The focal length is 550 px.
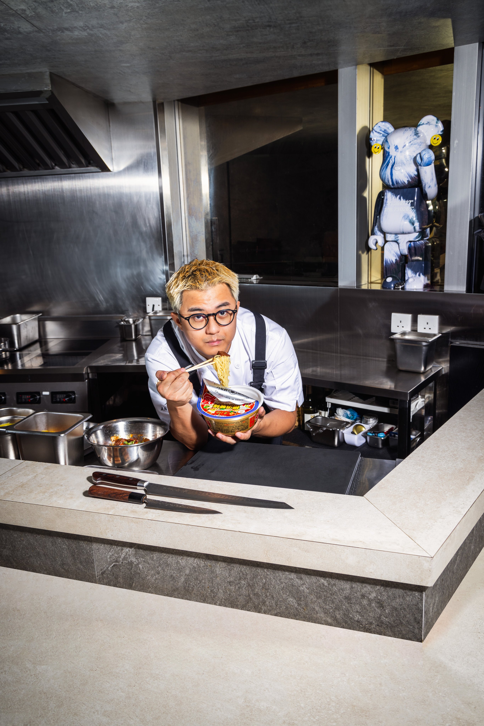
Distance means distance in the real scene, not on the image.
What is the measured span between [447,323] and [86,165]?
2.37 m

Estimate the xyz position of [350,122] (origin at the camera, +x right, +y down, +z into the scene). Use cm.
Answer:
(55, -123, 284)

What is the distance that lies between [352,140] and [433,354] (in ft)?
3.85

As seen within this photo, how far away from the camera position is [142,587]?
3.87 ft

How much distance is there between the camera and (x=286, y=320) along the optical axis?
3.24 m

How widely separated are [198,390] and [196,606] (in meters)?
0.92

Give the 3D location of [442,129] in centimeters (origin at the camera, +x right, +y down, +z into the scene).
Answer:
(92, -107, 255)

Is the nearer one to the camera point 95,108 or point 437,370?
point 437,370

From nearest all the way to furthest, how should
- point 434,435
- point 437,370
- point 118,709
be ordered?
point 118,709, point 434,435, point 437,370

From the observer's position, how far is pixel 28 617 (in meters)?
1.13

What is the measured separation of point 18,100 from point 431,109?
6.68ft

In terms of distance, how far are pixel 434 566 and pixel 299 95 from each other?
285 centimetres

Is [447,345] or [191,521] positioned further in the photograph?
[447,345]

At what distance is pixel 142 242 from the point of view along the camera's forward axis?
141 inches

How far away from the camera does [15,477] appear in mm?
1314

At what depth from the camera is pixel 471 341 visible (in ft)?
8.42

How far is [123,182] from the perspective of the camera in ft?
11.6

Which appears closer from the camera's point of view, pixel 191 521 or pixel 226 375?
pixel 191 521

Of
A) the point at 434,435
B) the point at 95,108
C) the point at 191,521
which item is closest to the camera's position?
the point at 191,521

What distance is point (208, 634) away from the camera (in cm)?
106

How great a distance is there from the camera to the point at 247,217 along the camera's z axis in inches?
135

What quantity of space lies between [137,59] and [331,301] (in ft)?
4.95

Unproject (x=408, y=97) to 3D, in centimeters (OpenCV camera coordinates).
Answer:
(83, -132, 276)
